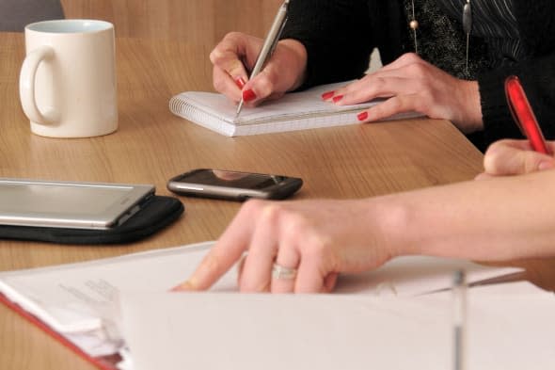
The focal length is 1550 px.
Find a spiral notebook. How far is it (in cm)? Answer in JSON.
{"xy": [269, 111], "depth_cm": 135.6}
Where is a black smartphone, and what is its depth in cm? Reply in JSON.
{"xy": [233, 185], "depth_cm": 115.6}
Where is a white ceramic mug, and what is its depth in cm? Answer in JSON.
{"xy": [70, 78], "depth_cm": 127.6}
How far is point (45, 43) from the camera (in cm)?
127.0
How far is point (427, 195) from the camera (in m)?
1.02
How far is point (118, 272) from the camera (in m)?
1.02
